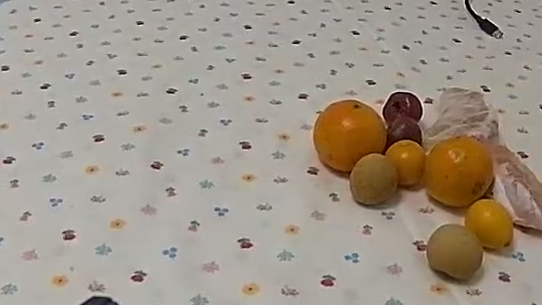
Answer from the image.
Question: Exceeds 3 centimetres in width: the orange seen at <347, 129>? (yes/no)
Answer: Yes

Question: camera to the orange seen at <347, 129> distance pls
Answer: 38.2 centimetres

